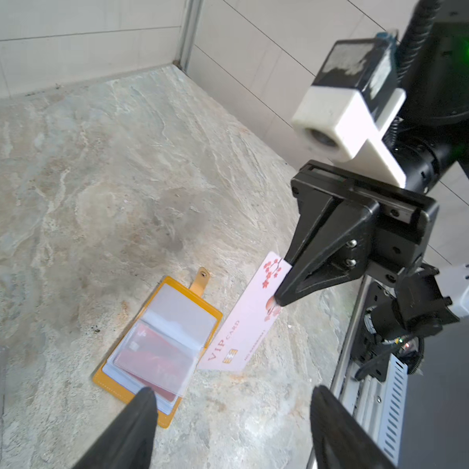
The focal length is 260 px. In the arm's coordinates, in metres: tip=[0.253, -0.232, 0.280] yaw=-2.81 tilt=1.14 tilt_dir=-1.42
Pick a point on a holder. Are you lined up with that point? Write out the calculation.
Holder: pixel (164, 418)
Going straight down, the gripper lands at: (143, 441)
Gap right in the image ≈ 0.021 m
Gap up in the image ≈ 0.020 m
Image right, in the arm's axes = (cos(yaw), sin(yaw)) = (cos(-2.81), sin(-2.81)) = (-0.946, -0.326)
Image up, in the arm's axes = (-sin(yaw), cos(yaw)) = (0.326, -0.946)
Move = gap right × image right + gap up × image up = 0.021 × (-0.946, -0.326) + 0.020 × (0.326, -0.946) = (-0.013, -0.026) m
Goal = tip + move = (0.253, -0.232) + (-0.013, -0.026) = (0.240, -0.258) m
Distance to move = √((-0.013)² + (-0.026)²) = 0.029 m
Lined up (within 0.02 m)? 0.029 ≥ 0.02, so no
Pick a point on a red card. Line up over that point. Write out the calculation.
Red card: pixel (155, 362)
Going straight down, the gripper lands at: (143, 441)
Gap right in the image ≈ -0.001 m
Gap up in the image ≈ 0.077 m
Image right, in the arm's axes = (cos(yaw), sin(yaw)) = (cos(-2.81), sin(-2.81)) = (-0.946, -0.326)
Image up, in the arm's axes = (-sin(yaw), cos(yaw)) = (0.326, -0.946)
Move = gap right × image right + gap up × image up = -0.001 × (-0.946, -0.326) + 0.077 × (0.326, -0.946) = (0.026, -0.073) m
Goal = tip + move = (0.253, -0.232) + (0.026, -0.073) = (0.279, -0.305) m
Distance to move = √(0.026² + (-0.073)²) = 0.077 m
Lined up already (within 0.02 m)? 0.077 ≥ 0.02, so no
